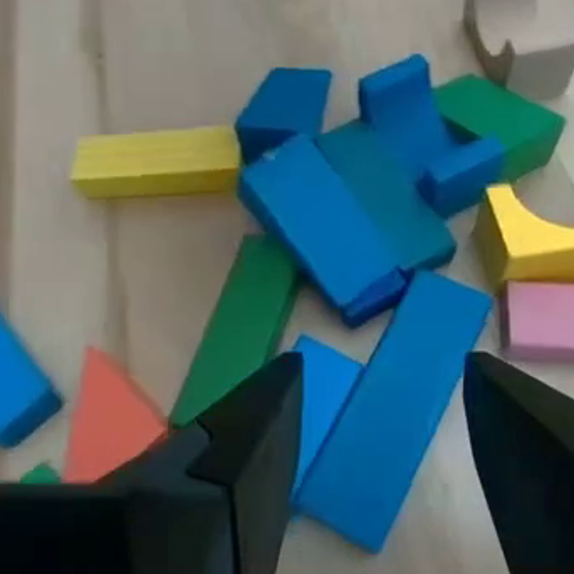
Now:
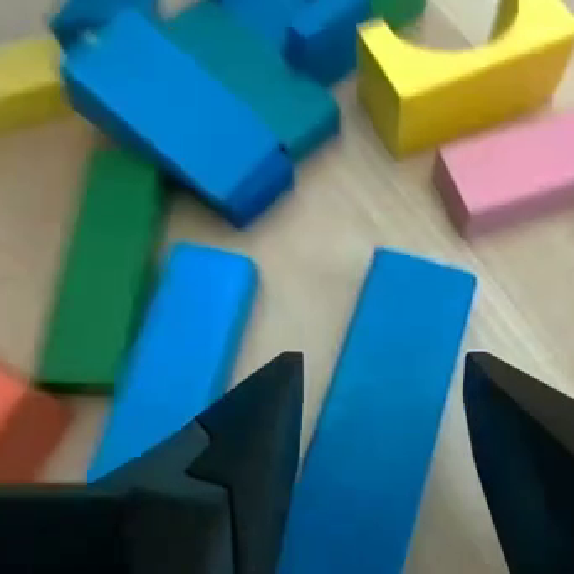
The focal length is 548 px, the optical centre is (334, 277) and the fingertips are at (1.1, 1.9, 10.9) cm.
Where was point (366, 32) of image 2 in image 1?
[493, 192]
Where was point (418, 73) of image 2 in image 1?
[529, 239]
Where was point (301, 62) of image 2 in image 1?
[430, 200]
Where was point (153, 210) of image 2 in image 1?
[285, 298]
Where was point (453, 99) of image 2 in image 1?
[554, 262]
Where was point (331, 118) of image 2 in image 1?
[447, 253]
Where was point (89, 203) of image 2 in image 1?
[236, 281]
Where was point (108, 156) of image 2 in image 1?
[257, 242]
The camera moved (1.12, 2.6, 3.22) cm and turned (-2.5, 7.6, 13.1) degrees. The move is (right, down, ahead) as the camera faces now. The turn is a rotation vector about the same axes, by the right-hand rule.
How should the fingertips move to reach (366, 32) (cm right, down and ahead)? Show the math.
Match in image 1: (493, 192)
Lens distortion: small
Without the rotation = (493, 192) rotated by (2.5, -7.6, -13.1) degrees = (393, 145)
Parallax in y = 145 - 32 = 113 px
Pixels from centre = 145 - 277 = -132 px
Depth = (focal length * move down - pixels from centre * move ahead) / parallax = (548 * 2.6 - (-132) * 3.22) / 113 = (1424.8 - (-425.04)) / 113 = 1849.84 / 113 = 16.4 cm
Right of the camera = (x - centre x) * depth / focal length = (366 - 334) * 16.4 / 548 = 1.0 cm
Down from the camera = (y - centre y) * depth / focal length = (32 - 277) * 16.4 / 548 = -7.3 cm
From the fingertips = (right, down, depth) - fingertips = (1.0, -7.3, 16.4) - (1.1, 1.9, 10.9) = (-0.1, -9.2, 5.5) cm
If I closed now, would that point be between the fingertips? no
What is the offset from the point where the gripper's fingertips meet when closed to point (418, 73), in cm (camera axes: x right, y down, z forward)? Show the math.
Match in image 1: (529, 239)
Lens distortion: small
Without the rotation = (529, 239) rotated by (2.5, -7.6, -13.1) degrees = (436, 183)
Parallax in y = 183 - 73 = 110 px
Pixels from centre = 183 - 277 = -94 px
Depth = (focal length * move down - pixels from centre * move ahead) / parallax = (548 * 2.6 - (-94) * 3.22) / 110 = (1424.8 - (-302.68)) / 110 = 1727.48 / 110 = 15.7 cm
Right of the camera = (x - centre x) * depth / focal length = (418 - 334) * 15.7 / 548 = 2.4 cm
Down from the camera = (y - centre y) * depth / focal length = (73 - 277) * 15.7 / 548 = -5.8 cm
From the fingertips = (right, down, depth) - fingertips = (2.4, -5.8, 15.7) - (1.1, 1.9, 10.9) = (1.3, -7.7, 4.8) cm
If I closed now, would that point be between the fingertips? no
